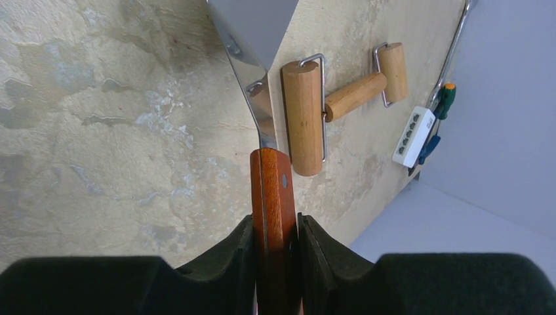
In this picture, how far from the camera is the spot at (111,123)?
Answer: 15.8 centimetres
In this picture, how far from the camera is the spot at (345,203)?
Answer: 43.4 centimetres
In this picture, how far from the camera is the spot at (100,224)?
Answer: 17.5 centimetres
